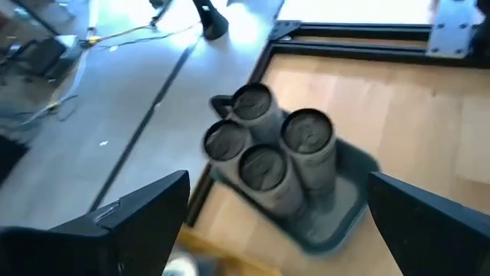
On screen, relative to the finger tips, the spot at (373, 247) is lower.
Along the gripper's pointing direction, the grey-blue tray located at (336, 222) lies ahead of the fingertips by 19.5 cm.
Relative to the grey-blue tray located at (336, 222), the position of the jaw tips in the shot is higher.
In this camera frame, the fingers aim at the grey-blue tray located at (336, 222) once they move down.
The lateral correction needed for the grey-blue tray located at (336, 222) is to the right.
